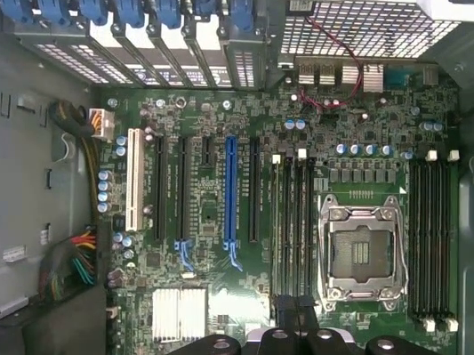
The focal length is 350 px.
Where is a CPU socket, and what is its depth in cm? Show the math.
Pixel: (362, 268)
Edge pixels: (363, 206), (363, 301)
Size in pixels = 301 - 206 = 95 px
True size ≈ 8.3 cm
Depth = focal length * true size / size in pixels = 350 * 8.3 / 95 = 30.6 cm
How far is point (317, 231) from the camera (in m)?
0.311
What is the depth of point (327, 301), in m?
0.310
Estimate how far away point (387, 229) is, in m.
0.309
